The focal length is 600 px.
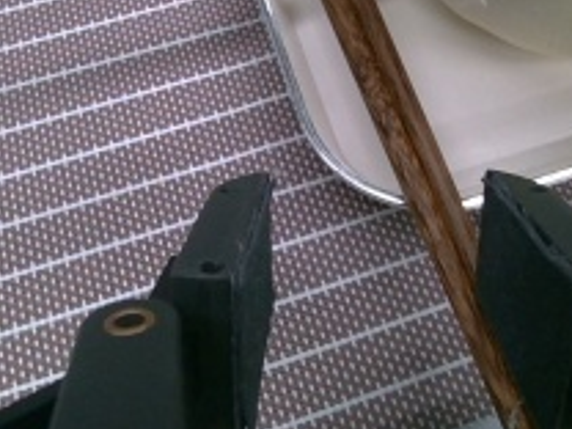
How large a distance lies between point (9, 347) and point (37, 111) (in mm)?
60

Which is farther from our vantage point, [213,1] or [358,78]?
[213,1]

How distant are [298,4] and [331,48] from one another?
0.69 inches

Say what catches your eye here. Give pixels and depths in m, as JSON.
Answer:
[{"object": "chopstick", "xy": [380, 92], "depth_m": 0.129}]

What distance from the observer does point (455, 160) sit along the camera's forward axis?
0.146 m

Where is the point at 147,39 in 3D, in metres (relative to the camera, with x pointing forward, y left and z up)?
(0.163, 0.038, 0.048)

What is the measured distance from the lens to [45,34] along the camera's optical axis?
0.541 ft

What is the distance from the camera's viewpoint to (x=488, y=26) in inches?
5.40

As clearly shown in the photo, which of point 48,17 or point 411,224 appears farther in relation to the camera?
point 48,17

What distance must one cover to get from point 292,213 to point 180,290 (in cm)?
6.8

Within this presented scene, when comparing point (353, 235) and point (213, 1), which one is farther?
point (213, 1)

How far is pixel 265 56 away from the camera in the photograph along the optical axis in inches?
6.29

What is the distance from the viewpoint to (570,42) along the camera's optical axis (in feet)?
0.417

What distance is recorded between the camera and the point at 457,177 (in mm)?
144

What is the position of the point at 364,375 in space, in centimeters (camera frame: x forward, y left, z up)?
(13.1, -1.7, -3.5)

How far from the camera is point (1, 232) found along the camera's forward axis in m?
0.146

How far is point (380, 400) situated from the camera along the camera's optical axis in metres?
0.129

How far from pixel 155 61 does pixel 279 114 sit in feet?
0.122
